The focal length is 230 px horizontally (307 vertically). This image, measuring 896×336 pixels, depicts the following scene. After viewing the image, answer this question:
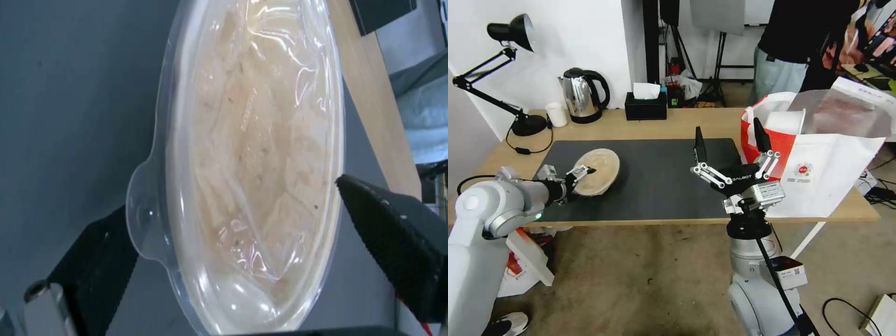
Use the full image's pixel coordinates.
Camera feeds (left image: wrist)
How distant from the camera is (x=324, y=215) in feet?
0.57

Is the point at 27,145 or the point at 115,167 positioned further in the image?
the point at 115,167

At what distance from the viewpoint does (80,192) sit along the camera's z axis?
0.382 ft

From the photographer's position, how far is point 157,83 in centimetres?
15.1

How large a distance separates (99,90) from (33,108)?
3.1 centimetres

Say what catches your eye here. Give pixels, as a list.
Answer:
- lid [252, 154]

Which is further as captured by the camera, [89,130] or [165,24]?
[165,24]

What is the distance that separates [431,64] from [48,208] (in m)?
1.40

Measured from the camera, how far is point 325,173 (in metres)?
0.18

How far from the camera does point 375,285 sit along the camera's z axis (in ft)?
1.33

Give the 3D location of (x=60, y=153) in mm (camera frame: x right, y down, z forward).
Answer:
(-81, -6, 112)

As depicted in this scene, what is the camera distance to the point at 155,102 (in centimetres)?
14.9

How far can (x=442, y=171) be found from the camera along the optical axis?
119.9 centimetres

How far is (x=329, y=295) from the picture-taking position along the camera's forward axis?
28.5 cm

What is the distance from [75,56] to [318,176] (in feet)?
0.57

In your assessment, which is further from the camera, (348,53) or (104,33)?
(348,53)

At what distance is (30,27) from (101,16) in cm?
3.5

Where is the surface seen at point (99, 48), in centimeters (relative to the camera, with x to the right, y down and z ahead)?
(-7.1, -5.1, 12.8)
